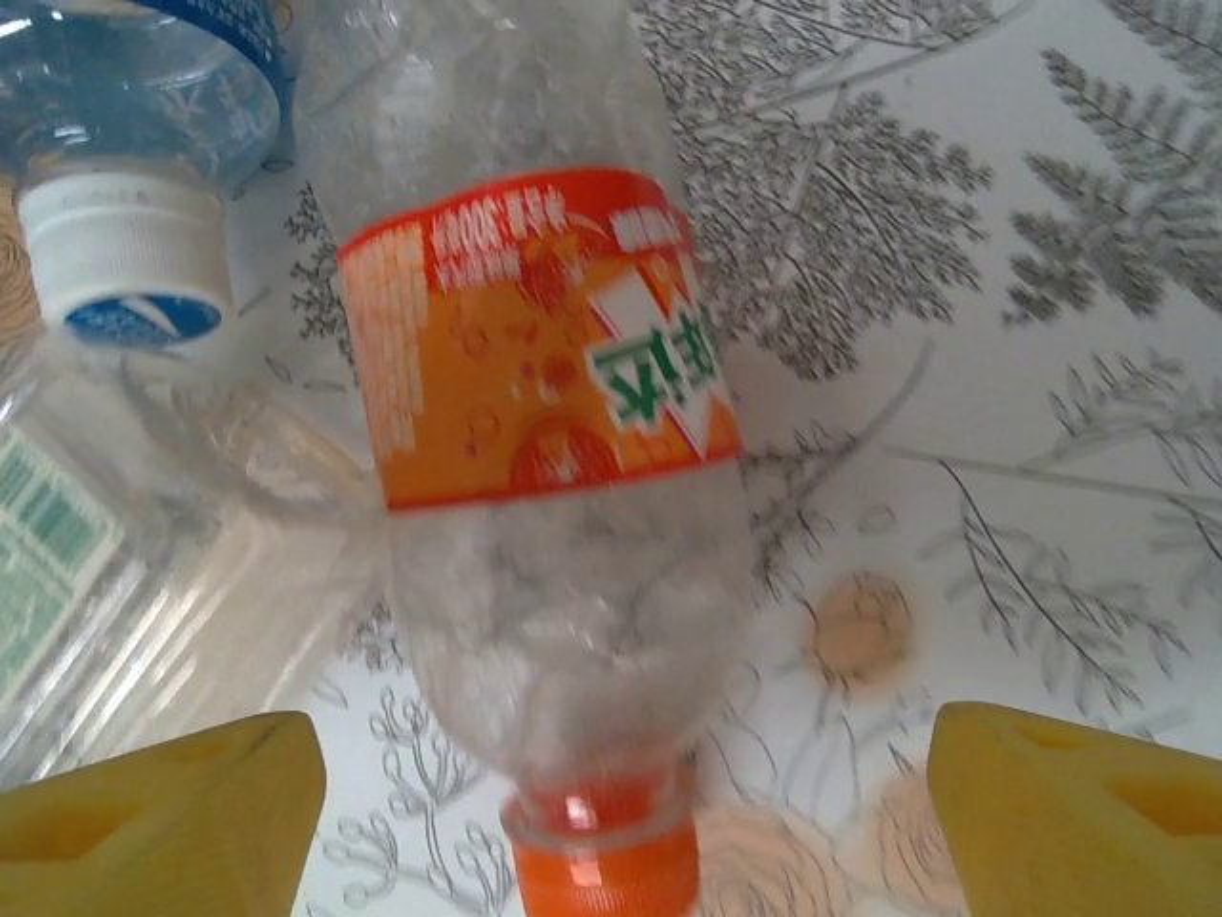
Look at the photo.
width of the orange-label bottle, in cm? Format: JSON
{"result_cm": 5.0}
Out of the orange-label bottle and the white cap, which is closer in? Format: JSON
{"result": "orange-label bottle"}
